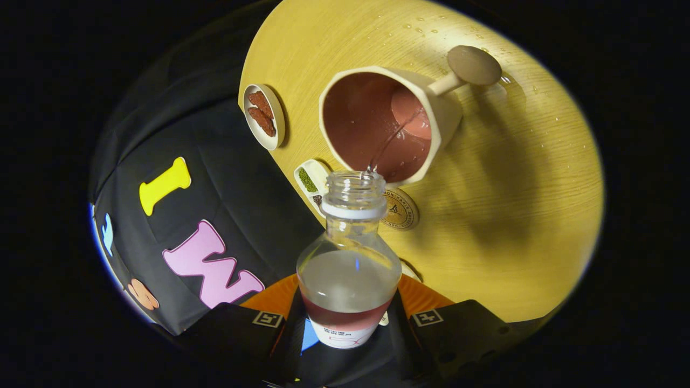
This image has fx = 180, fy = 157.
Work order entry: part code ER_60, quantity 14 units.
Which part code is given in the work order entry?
ER_60
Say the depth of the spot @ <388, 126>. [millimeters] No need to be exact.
149
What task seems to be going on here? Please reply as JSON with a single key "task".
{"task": "pouring clear liquid from a bottle into a watering can"}
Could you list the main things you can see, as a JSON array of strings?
["clear bottle", "watering can", "light wood-coloured table", "small oval dish with reddish-brown contents", "small white container with something green", "round patterned disc", "black fabric", "yellow letter I", "pink letter", "orange and black gripper jaws"]
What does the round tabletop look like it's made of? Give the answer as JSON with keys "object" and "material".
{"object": "tabletop", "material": "light wood or a wood-look surface"}
